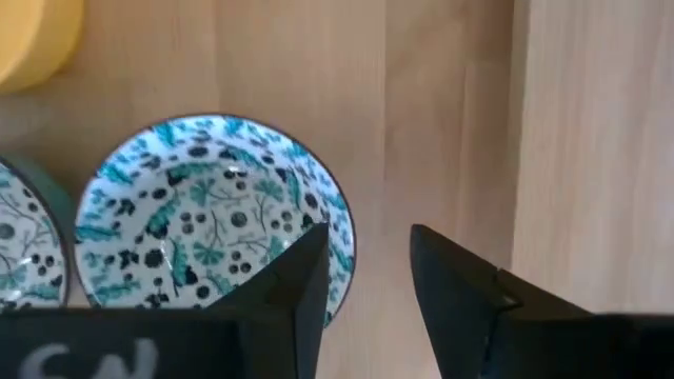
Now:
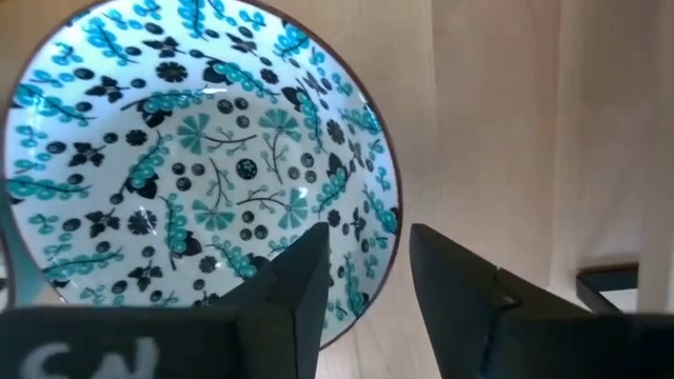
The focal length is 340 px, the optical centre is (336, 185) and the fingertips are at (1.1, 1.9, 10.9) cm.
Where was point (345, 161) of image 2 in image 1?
[315, 220]
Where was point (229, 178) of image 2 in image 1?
[224, 225]
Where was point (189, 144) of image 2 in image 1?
[196, 199]
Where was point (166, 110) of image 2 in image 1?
[185, 174]
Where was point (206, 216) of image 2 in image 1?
[203, 254]
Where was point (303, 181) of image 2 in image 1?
[282, 231]
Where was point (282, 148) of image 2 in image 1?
[268, 206]
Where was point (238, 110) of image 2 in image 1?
[238, 177]
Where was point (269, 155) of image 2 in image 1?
[257, 210]
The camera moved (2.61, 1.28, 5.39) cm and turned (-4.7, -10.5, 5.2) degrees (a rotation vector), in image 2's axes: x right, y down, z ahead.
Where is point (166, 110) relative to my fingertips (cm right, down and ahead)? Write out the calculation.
Same point in image 1: (185, 174)
Lens distortion: small
With the camera's turn undone = (185, 174) rotated by (4.7, 10.5, -5.2) degrees = (253, 158)
Parallax in x = 253 - 166 = 87 px
Pixels from centre = 253 - 336 = -83 px
Depth = (focal length × move right - pixels from centre × move ahead) / parallax = (340 × 2.61 - (-83) × 5.39) / 87 = (887.4 - (-447.37)) / 87 = 1334.77 / 87 = 15.3 cm
Right of the camera = (x - centre x) × depth / focal length = (166 - 336) × 15.3 / 340 = -7.7 cm
Down from the camera = (y - centre y) × depth / focal length = (110 - 185) × 15.3 / 340 = -3.4 cm
From the fingertips = (right, down, depth) - fingertips = (-7.7, -3.4, 15.3) - (1.1, 1.9, 10.9) = (-8.8, -5.3, 4.4) cm
Between the fingers? no
